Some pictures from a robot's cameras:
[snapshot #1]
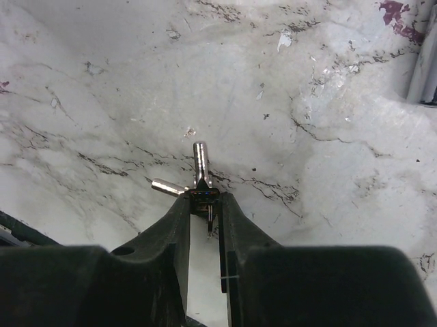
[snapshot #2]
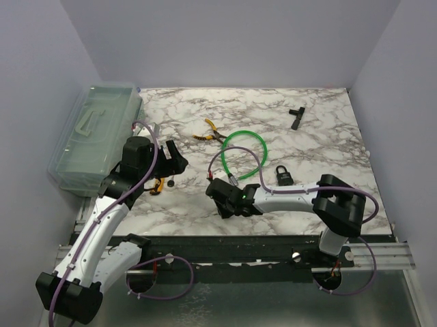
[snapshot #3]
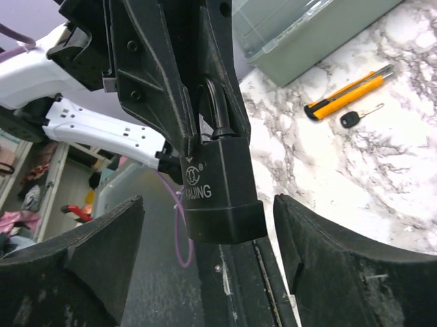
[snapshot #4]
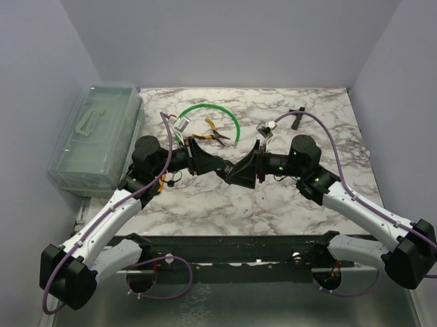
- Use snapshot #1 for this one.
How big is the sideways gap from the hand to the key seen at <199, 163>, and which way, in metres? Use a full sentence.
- Measured sideways from the fingers, the position of the key seen at <199, 163> is 0.005 meters left.
